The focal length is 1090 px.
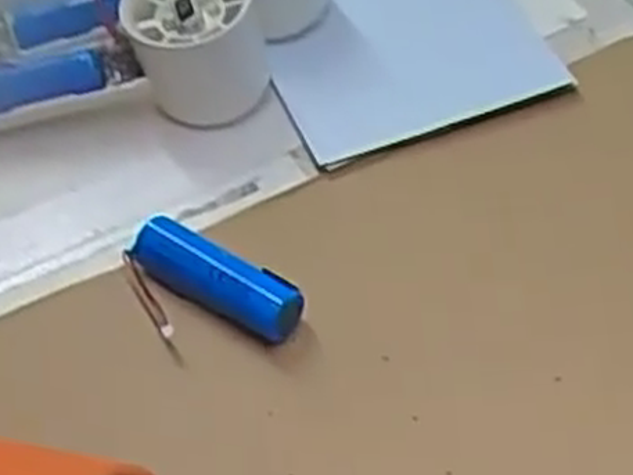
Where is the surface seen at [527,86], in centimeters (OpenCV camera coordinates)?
(9.8, -7.0, 50.9)

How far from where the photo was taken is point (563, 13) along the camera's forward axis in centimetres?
55.7

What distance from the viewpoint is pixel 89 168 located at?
48.6cm

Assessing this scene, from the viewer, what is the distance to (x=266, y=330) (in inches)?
17.03

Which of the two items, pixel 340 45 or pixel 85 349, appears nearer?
pixel 85 349

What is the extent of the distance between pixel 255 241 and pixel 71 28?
5.27 inches

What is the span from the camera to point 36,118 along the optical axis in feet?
1.631

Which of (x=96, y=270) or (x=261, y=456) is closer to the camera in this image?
(x=261, y=456)

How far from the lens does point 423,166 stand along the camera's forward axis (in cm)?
51.4

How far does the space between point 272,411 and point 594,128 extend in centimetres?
21.9

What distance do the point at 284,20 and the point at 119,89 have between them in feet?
0.285

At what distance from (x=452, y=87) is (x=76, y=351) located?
0.669ft

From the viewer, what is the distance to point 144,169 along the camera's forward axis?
0.488 m

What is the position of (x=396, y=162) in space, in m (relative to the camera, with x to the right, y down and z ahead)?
(0.037, -0.034, 0.505)

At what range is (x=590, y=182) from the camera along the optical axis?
537 millimetres

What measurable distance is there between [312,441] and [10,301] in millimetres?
141

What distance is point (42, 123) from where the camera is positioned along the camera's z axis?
19.64 inches

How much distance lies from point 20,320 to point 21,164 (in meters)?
0.078

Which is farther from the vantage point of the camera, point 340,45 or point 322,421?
point 340,45

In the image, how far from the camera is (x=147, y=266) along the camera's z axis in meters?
0.454

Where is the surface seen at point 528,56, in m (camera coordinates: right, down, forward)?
(0.102, -0.087, 0.523)

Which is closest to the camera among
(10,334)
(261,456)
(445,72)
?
(261,456)

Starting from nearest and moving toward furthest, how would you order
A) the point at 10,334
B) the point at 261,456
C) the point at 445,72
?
1. the point at 261,456
2. the point at 10,334
3. the point at 445,72
